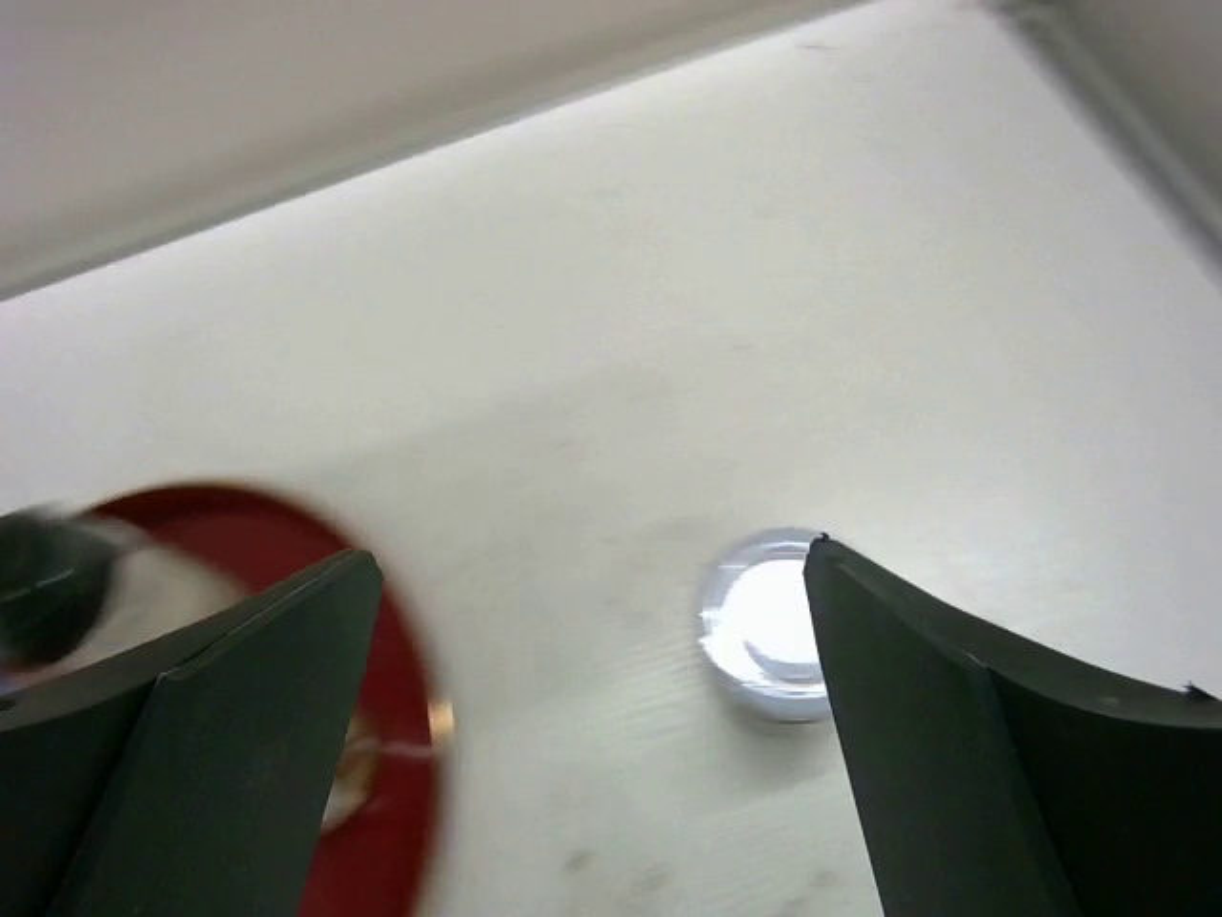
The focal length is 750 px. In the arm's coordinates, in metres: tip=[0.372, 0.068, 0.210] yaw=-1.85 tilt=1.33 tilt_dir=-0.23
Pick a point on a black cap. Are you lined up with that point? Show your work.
Black cap: at (58, 564)
Going straight down, the gripper lands at: (685, 704)
Error right in the image ~ -0.220 m
Error up in the image ~ 0.041 m
Image right, in the arm's axes = (cos(yaw), sin(yaw)) = (cos(-1.85), sin(-1.85)) = (-0.276, -0.961)
Image up, in the arm's axes = (-sin(yaw), cos(yaw)) = (0.961, -0.276)
Move = error right * image right + error up * image up = -0.220 * (-0.276, -0.961) + 0.041 * (0.961, -0.276) = (0.100, 0.200) m
New position = tip + move = (0.372, 0.068) + (0.100, 0.200) = (0.472, 0.268) m
Length of the move = sqrt(0.100**2 + 0.200**2) = 0.224 m
Lined up (within 0.02 m)? 0.224 >= 0.02, so no
